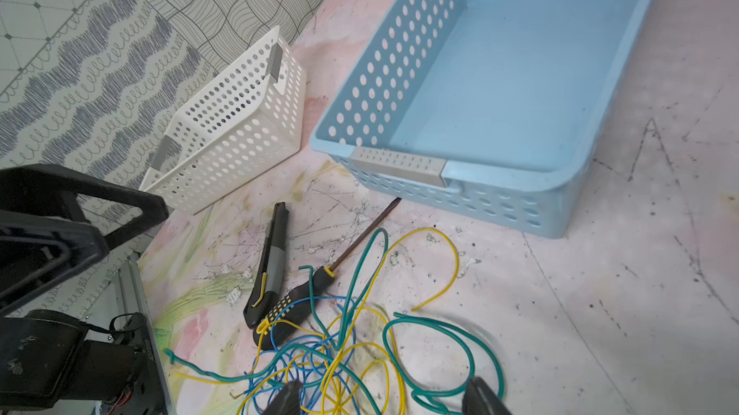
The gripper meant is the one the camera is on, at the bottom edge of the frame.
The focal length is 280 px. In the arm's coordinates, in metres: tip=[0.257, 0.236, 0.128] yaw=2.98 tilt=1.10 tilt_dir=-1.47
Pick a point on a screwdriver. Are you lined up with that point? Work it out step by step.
Screwdriver: at (296, 314)
Going straight down, the gripper lands at: (462, 411)
Gap right in the picture ≈ -0.139 m
Gap up in the picture ≈ 0.075 m
Picture right, in the arm's axes = (cos(yaw), sin(yaw)) = (cos(2.98), sin(2.98)) = (-0.987, 0.161)
Picture up, in the arm's axes = (-sin(yaw), cos(yaw)) = (-0.161, -0.987)
Move = gap right × picture right + gap up × picture up = -0.139 × (-0.987, 0.161) + 0.075 × (-0.161, -0.987) = (0.125, -0.096) m
New position = tip + move = (0.257, 0.236) + (0.125, -0.096) = (0.382, 0.140) m
Distance to move = √(0.125² + (-0.096)²) = 0.158 m
Lined up (within 0.02 m)? 0.158 ≥ 0.02, so no
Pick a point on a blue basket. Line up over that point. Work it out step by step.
Blue basket: at (465, 114)
Going straight down, the gripper lands at: (462, 411)
Gap right in the picture ≈ 0.043 m
Gap up in the picture ≈ 0.238 m
Picture right, in the arm's axes = (cos(yaw), sin(yaw)) = (cos(2.98), sin(2.98)) = (-0.987, 0.161)
Picture up, in the arm's axes = (-sin(yaw), cos(yaw)) = (-0.161, -0.987)
Move = gap right × picture right + gap up × picture up = 0.043 × (-0.987, 0.161) + 0.238 × (-0.161, -0.987) = (-0.081, -0.228) m
New position = tip + move = (0.257, 0.236) + (-0.081, -0.228) = (0.176, 0.008) m
Distance to move = √((-0.081)² + (-0.228)²) = 0.242 m
Lined up before the move (within 0.02 m)? 0.242 ≥ 0.02, so no
